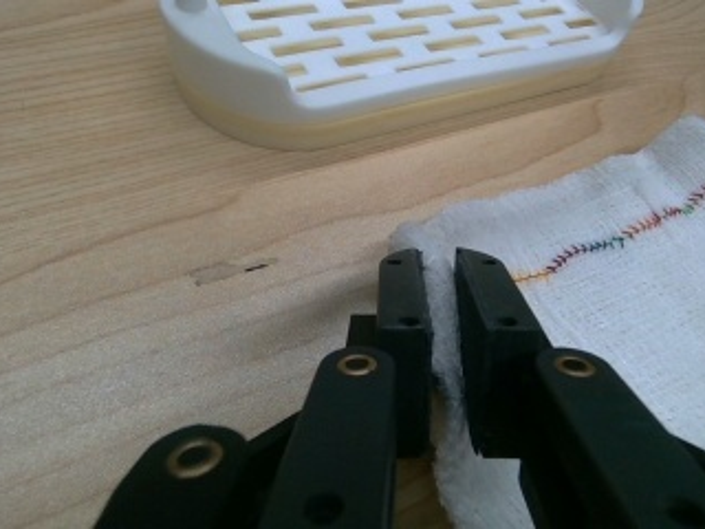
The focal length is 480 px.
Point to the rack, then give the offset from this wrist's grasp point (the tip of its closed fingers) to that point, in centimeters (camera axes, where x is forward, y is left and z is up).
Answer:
(397, 56), offset (3.4, 0.5, 7.2)

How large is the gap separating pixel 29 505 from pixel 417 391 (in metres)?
0.070

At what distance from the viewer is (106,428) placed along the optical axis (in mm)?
95

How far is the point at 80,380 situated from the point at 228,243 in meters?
0.042

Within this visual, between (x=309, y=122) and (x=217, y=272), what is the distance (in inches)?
1.83

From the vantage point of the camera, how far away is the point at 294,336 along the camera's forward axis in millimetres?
109

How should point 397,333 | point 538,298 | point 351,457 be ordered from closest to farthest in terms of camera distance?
point 351,457
point 397,333
point 538,298

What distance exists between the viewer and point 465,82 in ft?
0.474

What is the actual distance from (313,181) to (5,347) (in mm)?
77

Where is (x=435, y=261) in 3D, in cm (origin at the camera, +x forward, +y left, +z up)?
(10.0, -1.8, 0.1)

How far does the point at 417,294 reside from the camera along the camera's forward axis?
3.28 inches

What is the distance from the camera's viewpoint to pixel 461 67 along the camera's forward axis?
0.475ft

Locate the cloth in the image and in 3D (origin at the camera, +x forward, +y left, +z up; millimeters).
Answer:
(670,298), at (102, -72, -8)

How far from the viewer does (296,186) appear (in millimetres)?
131

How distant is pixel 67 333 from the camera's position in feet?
0.338

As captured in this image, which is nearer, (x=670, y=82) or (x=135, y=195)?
(x=135, y=195)

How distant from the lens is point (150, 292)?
0.361 ft

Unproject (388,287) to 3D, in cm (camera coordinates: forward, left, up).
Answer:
(8.7, -0.7, -0.4)

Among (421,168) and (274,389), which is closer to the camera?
(274,389)
